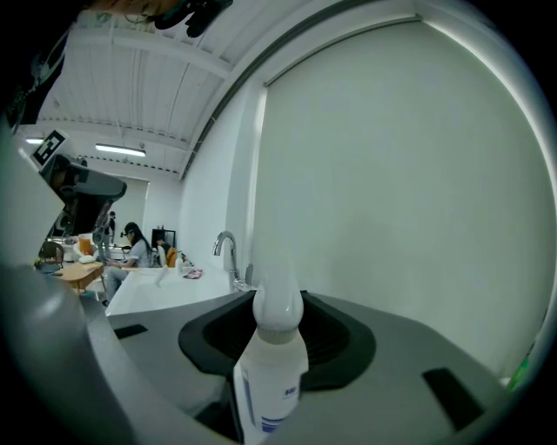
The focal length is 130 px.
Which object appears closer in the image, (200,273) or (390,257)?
(390,257)

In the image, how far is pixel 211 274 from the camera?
0.71 m

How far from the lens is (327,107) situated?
542 millimetres

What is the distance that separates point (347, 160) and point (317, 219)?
27.8cm

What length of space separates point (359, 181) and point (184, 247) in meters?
2.69

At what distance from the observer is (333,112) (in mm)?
519

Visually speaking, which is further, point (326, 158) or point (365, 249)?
point (326, 158)

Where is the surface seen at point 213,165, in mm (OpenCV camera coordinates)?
(-629, -543, 1124)

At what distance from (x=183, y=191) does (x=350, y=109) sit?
160.21 inches

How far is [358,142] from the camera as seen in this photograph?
44.1 cm

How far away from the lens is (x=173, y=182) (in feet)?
11.27

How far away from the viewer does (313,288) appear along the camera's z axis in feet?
1.71

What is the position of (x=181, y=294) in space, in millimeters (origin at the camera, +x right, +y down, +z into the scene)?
(-451, 332, 478)

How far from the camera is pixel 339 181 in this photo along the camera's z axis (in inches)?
19.37

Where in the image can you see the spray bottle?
(271, 366)

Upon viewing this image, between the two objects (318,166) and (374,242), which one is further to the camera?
(318,166)

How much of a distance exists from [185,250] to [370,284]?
242.4 centimetres

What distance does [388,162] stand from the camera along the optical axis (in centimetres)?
36.3
